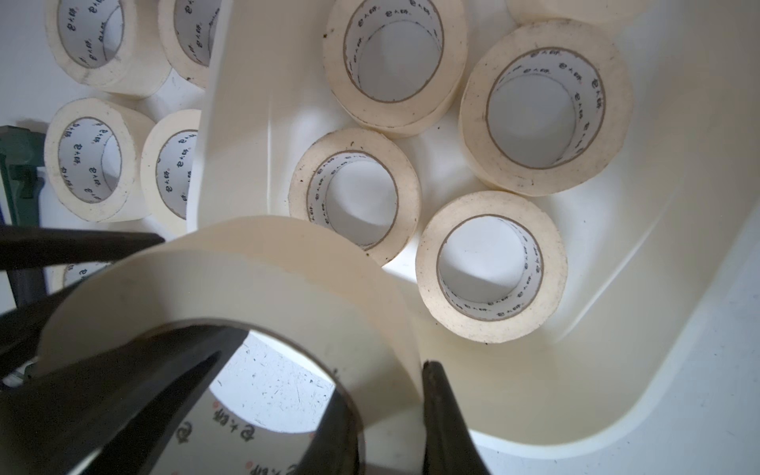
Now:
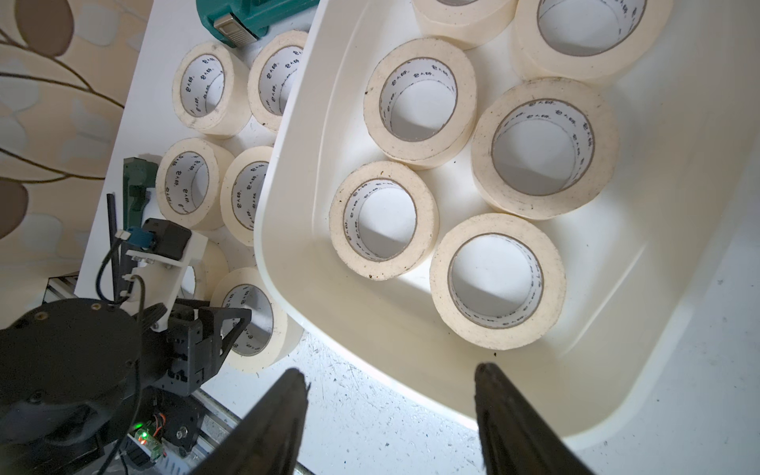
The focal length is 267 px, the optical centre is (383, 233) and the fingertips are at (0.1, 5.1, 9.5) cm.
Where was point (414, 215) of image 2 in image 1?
[395, 195]
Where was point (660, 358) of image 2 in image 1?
[678, 356]
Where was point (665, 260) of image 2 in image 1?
[680, 243]
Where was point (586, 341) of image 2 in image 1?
[584, 326]
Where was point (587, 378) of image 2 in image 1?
[589, 370]
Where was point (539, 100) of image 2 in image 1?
[543, 49]
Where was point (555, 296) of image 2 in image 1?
[555, 282]
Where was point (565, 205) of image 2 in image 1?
[569, 180]
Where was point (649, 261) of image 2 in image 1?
[659, 243]
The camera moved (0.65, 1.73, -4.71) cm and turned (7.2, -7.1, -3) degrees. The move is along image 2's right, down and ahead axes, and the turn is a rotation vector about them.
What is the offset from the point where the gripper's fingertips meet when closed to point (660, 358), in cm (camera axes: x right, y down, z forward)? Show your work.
In image 1: (678, 356)
Lens distortion: small
Corrected for the turn = (678, 356) rotated by (-7.2, 7.1, 3) degrees = (785, 447)
Disparity in x = 785 - 660 = 125 px
Pixels from centre = 785 - 383 = 402 px
Depth = (focal length · move right - pixels from centre · move ahead) / disparity = (267 · 0.65 - 402 · (-4.71)) / 125 = (173.55 - (-1893.42)) / 125 = 2066.97 / 125 = 16.5 cm
Right of the camera ≈ 17.2 cm
Down from the camera ≈ 7.2 cm
Offset = (right, down, depth) - fingertips = (17.2, 7.2, 16.5) - (0.1, 5.1, 9.5) = (17.1, 2.1, 7.0) cm
Would the fingertips close on that exact spot? no
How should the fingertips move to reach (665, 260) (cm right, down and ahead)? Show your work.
In image 1: (680, 243)
Lens distortion: small
Corrected for the turn = (680, 243) rotated by (-7.2, 7.1, 3) degrees = (771, 301)
Disparity in x = 771 - 665 = 106 px
Pixels from centre = 771 - 383 = 388 px
Depth = (focal length · move right - pixels from centre · move ahead) / disparity = (267 · 0.65 - 388 · (-4.71)) / 106 = (173.55 - (-1827.48)) / 106 = 2001.03 / 106 = 18.9 cm
Right of the camera ≈ 20.1 cm
Down from the camera ≈ 1.8 cm
Offset = (right, down, depth) - fingertips = (20.1, 1.8, 18.9) - (0.1, 5.1, 9.5) = (20.0, -3.3, 9.4) cm
Would the fingertips close on that exact spot? no
